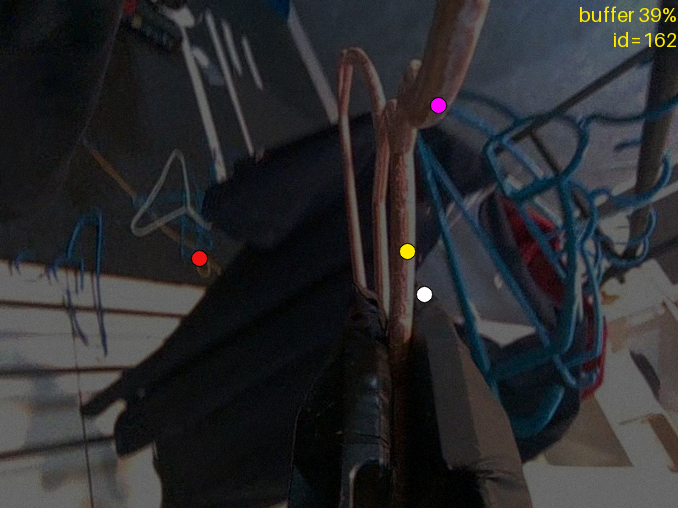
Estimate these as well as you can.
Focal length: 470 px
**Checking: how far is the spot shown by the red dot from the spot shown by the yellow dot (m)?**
1.167 m

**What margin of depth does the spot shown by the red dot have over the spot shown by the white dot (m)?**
1.101 m

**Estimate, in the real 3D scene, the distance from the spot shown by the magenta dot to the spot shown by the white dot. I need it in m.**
0.036 m

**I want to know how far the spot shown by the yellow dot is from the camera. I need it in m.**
0.082 m

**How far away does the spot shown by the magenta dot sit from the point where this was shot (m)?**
0.069 m

